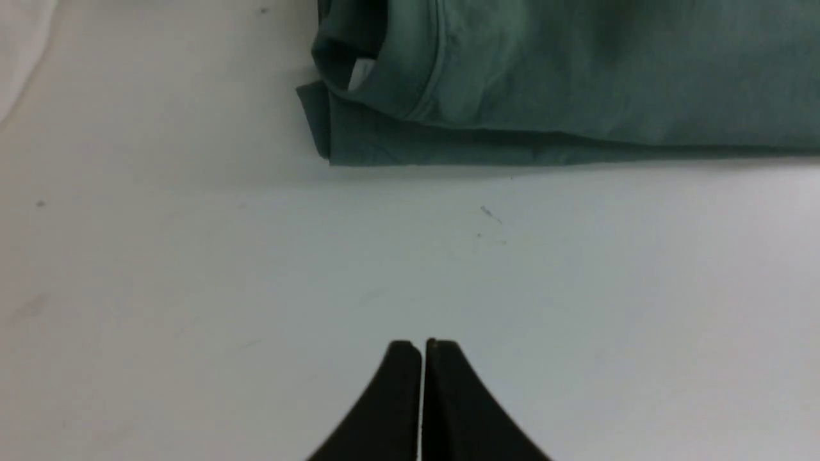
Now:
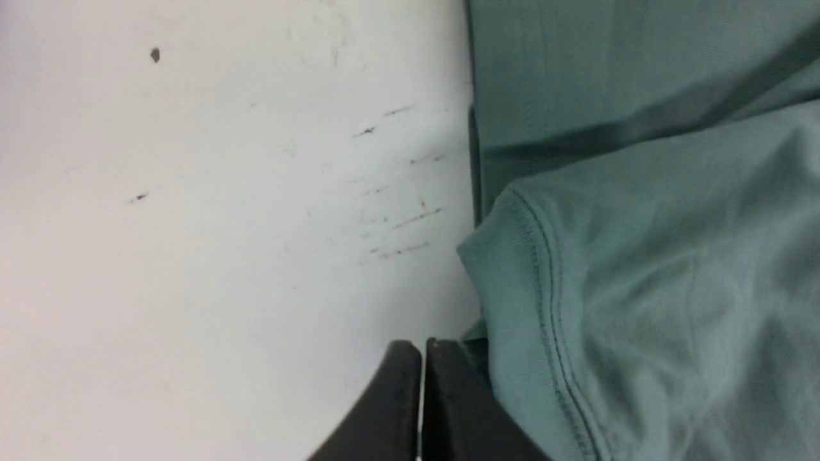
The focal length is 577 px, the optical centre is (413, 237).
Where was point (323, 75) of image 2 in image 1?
out of view
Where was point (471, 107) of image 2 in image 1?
out of view
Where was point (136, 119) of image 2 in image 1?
out of view
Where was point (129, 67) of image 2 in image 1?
out of view
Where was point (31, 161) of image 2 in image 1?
out of view
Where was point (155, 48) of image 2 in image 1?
out of view
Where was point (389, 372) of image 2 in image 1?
on the gripper
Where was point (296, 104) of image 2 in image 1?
out of view
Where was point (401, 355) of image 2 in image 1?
on the gripper
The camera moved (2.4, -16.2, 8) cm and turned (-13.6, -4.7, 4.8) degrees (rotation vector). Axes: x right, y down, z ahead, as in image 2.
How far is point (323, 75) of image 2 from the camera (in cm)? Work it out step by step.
Match in image 1: out of view, so can't triangulate
Depth ≈ 19.1 cm
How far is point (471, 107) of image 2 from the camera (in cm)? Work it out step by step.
Match in image 1: out of view, so can't triangulate
Depth ≈ 19.4 cm
